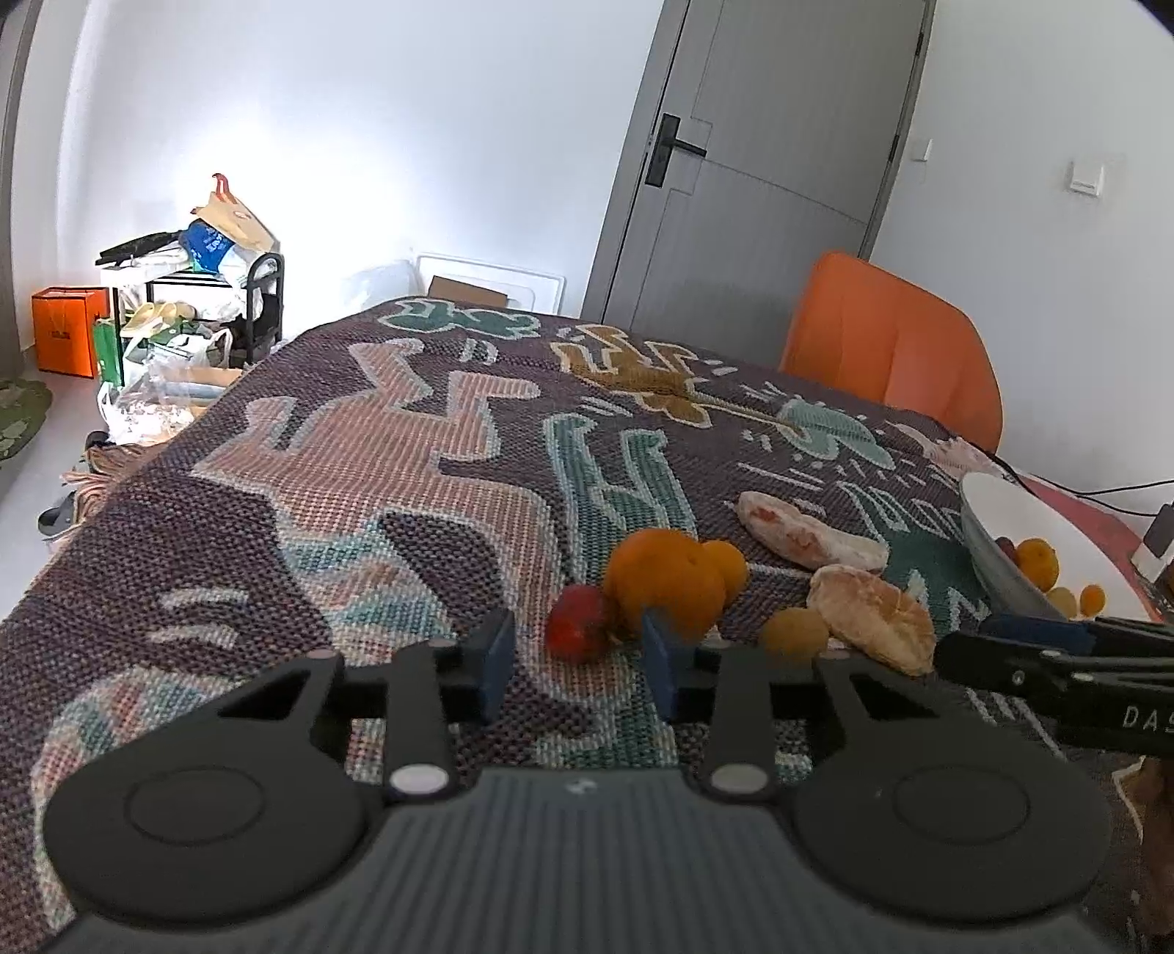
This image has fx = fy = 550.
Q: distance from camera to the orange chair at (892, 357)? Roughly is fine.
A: Somewhere near 78 centimetres.
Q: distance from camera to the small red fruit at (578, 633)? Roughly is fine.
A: Somewhere near 16 centimetres.
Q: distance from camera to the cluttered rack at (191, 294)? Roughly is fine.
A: Somewhere near 128 centimetres.
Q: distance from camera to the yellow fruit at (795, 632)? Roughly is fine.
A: Somewhere near 18 centimetres.
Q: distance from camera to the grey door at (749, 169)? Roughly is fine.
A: Somewhere near 140 centimetres.
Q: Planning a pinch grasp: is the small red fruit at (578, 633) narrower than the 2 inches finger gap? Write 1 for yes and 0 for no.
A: 1
